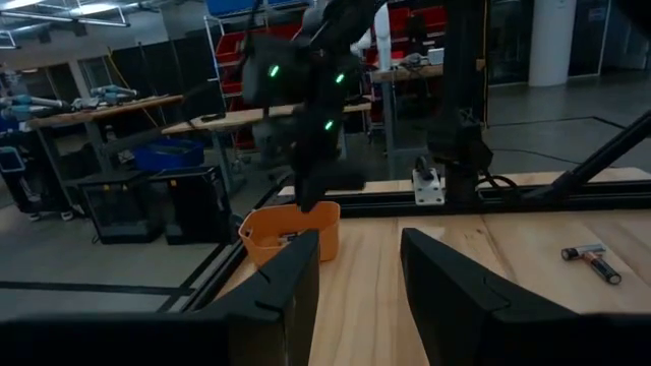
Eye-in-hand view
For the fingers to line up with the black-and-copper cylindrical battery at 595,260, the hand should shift 31.9 cm right.
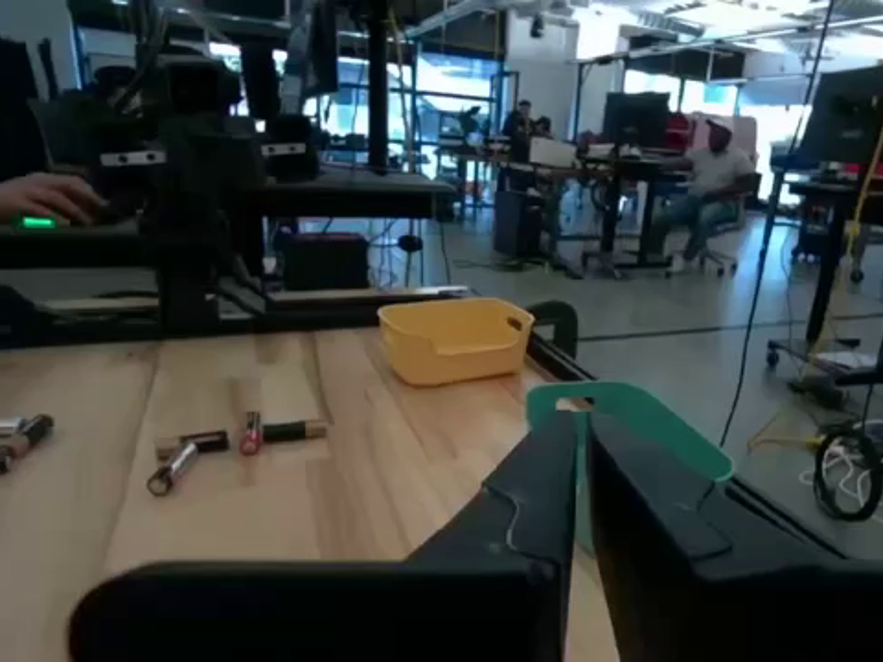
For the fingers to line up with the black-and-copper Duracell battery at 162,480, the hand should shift 25.0 cm left.
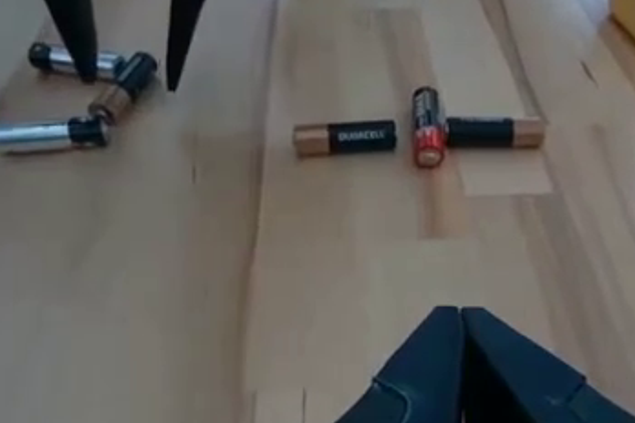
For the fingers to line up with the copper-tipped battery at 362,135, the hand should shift 2.8 cm left.
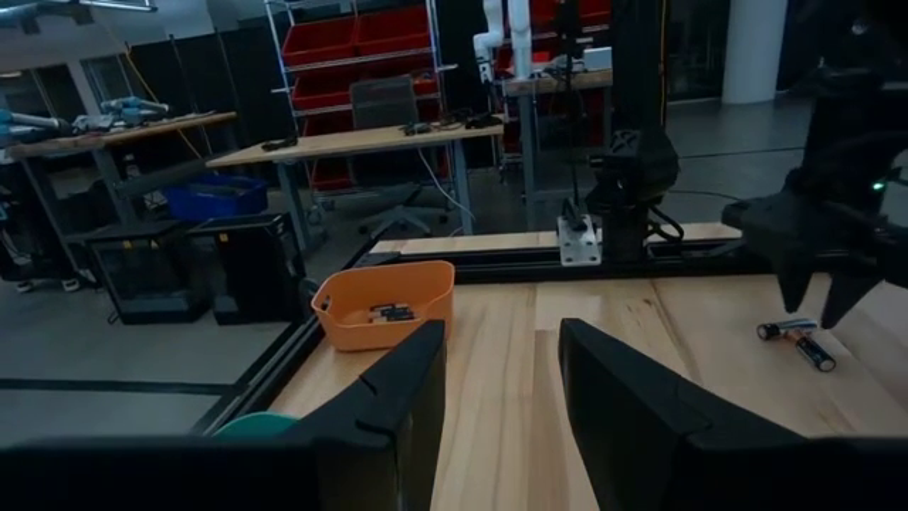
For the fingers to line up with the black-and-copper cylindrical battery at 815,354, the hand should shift 29.8 cm right.
